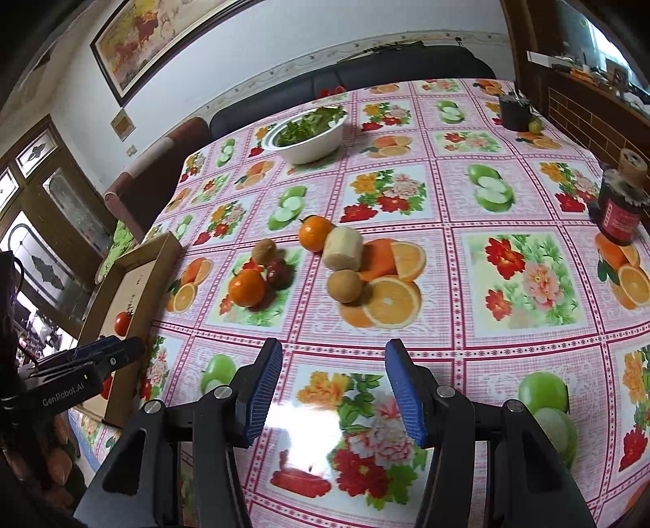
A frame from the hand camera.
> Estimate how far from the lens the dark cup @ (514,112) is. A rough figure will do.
25 cm
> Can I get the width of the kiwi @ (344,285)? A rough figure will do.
3 cm
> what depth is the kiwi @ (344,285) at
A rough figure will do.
18 cm
